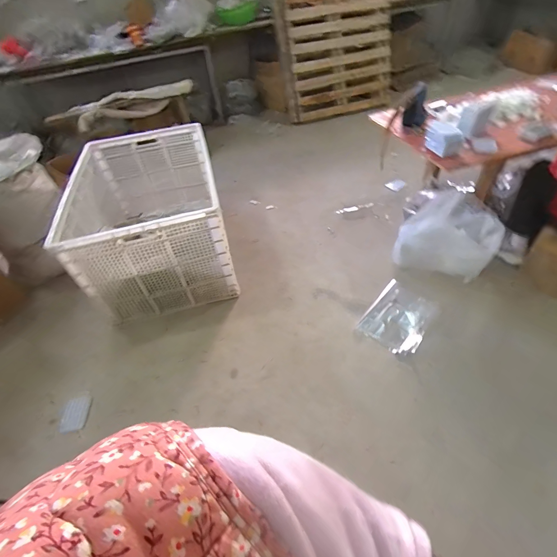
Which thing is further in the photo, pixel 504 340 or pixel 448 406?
pixel 504 340

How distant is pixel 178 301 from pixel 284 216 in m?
0.96

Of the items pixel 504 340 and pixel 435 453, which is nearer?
pixel 435 453

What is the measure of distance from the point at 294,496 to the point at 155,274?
54.69 inches

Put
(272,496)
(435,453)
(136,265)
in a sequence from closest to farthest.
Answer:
(272,496)
(435,453)
(136,265)

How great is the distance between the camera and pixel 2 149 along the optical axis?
1473mm

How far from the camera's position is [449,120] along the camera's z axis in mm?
1575

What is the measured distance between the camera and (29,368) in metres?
1.50

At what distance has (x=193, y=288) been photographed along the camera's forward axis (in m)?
1.53

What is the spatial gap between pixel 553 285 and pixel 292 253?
126.0 centimetres

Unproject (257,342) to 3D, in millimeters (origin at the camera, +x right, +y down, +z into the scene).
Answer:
(-92, 280, 1396)

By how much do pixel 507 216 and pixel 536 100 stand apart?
25.59 inches

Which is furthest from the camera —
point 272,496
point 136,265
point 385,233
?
point 385,233

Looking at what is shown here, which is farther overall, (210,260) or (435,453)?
(210,260)

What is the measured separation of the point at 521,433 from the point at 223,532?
136.7 centimetres

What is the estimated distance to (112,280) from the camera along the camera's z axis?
1.38 meters

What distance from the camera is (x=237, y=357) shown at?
4.473ft

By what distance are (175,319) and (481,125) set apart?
5.591 ft

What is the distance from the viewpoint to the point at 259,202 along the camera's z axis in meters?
2.23

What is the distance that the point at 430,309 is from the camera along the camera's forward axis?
1480mm

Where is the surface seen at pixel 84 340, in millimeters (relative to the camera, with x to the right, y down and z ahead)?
(-917, 295, 1510)

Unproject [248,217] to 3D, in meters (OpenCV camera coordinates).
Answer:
(-0.199, -0.402, 2.120)

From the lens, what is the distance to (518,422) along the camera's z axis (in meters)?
1.14
